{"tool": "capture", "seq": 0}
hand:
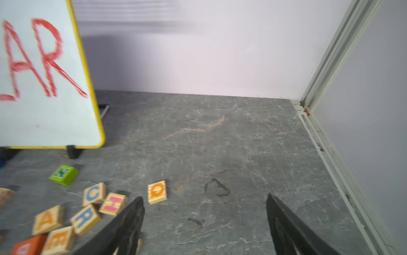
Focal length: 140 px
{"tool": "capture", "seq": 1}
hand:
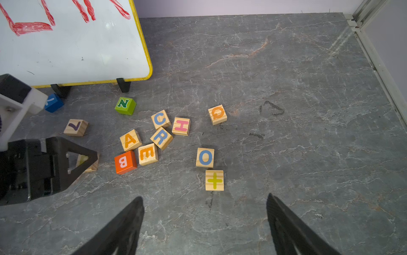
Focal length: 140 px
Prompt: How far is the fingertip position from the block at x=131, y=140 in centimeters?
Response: approx 22.5 cm

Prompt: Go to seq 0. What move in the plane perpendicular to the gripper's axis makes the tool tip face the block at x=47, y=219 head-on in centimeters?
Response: Jog 25.8 cm left and 14.6 cm down.

